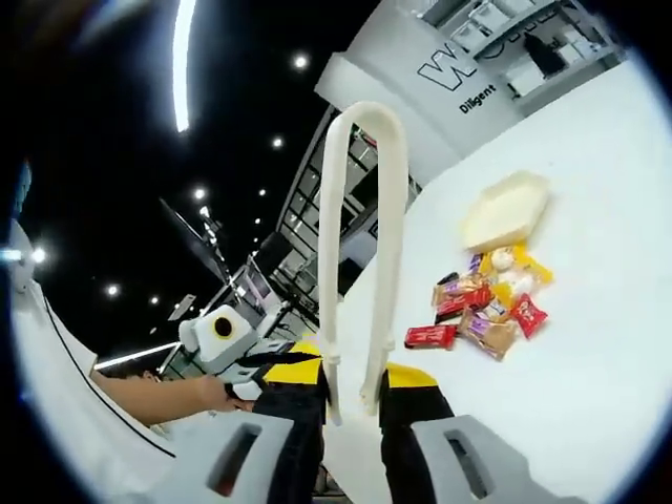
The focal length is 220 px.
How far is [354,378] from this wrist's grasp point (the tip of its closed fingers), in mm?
263

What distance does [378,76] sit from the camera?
6.484ft

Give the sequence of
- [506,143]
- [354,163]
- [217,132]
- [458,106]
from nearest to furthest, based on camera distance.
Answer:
[506,143] < [458,106] < [217,132] < [354,163]

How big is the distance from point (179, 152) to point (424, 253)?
3094 millimetres

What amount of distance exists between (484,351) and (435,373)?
0.066m

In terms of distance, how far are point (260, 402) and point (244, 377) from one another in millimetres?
148

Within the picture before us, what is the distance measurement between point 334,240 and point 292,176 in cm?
530.4

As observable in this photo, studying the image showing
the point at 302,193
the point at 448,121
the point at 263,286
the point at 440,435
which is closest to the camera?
the point at 440,435

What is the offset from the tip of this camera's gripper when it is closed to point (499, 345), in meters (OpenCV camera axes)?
(0.138, 0.028, 0.044)

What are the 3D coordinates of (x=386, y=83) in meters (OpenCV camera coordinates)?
(0.458, -2.131, 1.974)

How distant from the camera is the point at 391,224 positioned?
6.8 centimetres

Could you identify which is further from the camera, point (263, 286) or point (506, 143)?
point (263, 286)

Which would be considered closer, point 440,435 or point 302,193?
point 440,435

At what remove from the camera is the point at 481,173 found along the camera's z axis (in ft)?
1.896

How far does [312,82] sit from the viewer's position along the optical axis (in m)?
2.355

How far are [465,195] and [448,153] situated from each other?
2029 mm

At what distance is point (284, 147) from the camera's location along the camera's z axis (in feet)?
12.253

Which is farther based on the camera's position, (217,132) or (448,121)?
(217,132)

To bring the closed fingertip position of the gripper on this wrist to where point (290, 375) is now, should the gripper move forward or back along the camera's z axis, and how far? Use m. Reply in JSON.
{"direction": "back", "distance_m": 0.046}

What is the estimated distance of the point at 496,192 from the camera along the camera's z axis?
0.376 meters

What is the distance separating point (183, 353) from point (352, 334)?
588.4 centimetres

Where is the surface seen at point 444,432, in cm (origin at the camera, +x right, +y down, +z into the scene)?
(3.0, 5.3, 4.9)

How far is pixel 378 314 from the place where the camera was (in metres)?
0.080

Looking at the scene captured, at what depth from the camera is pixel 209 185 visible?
9.693 feet

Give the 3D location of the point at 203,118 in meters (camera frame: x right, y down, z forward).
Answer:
(-1.795, -1.782, 1.856)

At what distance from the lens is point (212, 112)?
6.259 feet

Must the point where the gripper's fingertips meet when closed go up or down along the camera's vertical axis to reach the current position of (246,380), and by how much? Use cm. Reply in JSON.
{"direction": "down", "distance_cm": 5.5}
